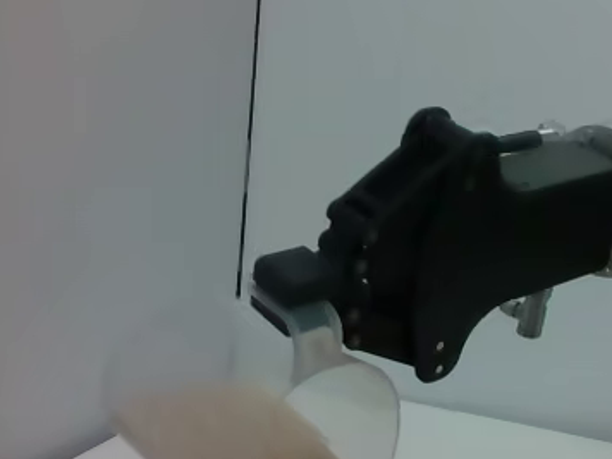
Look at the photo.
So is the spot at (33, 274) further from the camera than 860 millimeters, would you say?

No

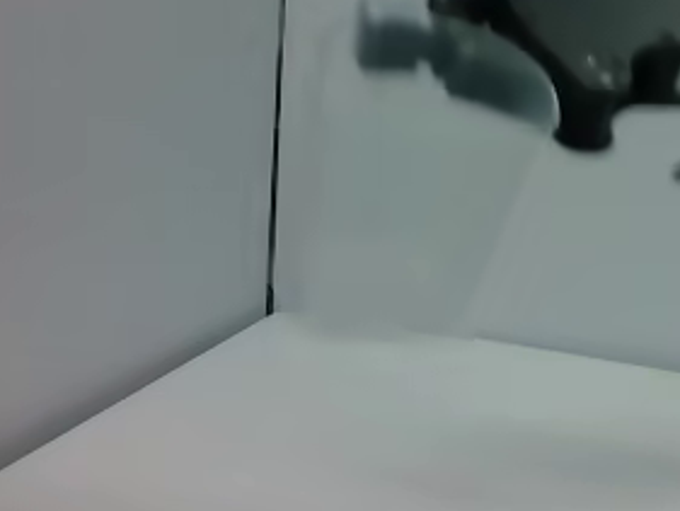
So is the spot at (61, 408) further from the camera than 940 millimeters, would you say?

No

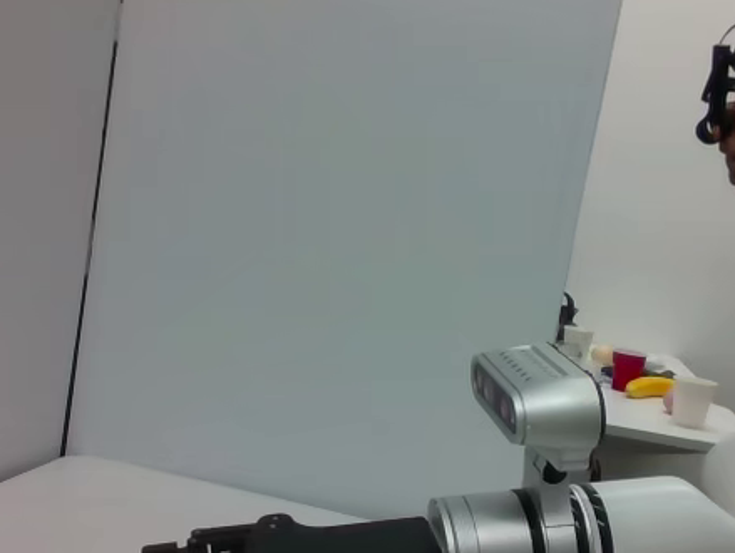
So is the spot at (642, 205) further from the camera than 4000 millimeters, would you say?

No

